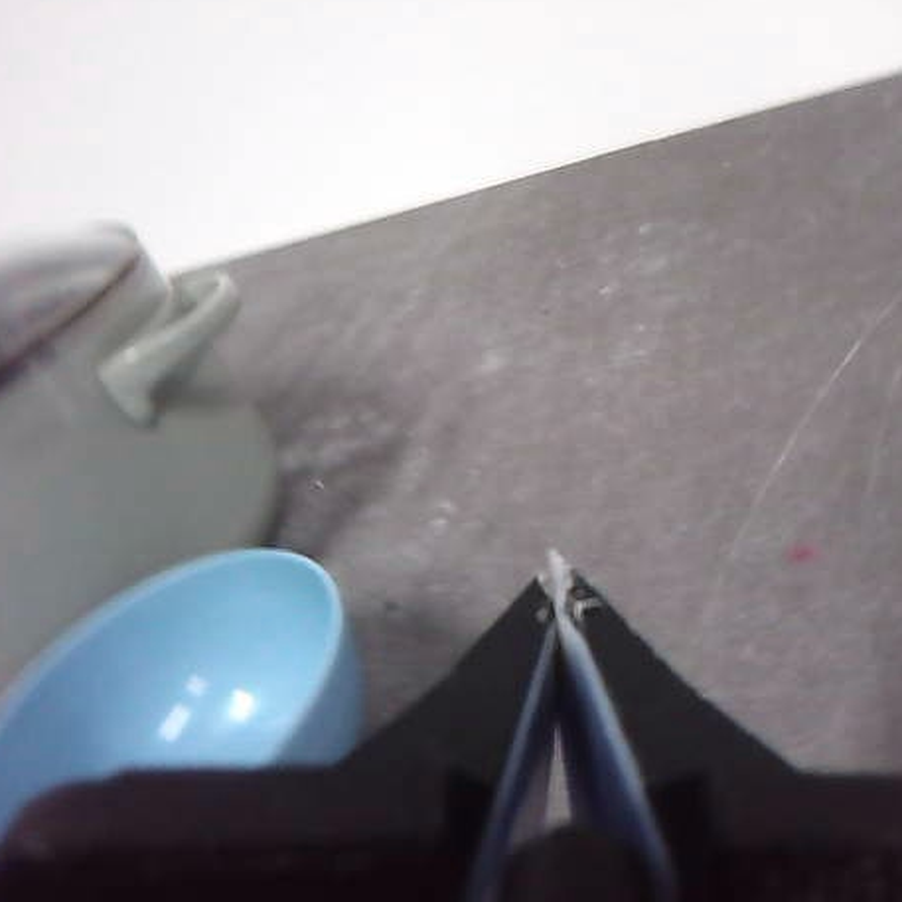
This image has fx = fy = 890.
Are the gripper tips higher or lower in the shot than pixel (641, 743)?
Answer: higher
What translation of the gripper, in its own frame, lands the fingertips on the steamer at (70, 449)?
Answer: 16.6 centimetres to the left / 4.5 centimetres down / 16.5 centimetres forward
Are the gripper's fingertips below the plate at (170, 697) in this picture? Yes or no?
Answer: no
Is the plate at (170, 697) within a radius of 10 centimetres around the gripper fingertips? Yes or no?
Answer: no
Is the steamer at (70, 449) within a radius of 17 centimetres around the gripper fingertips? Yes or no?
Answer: no
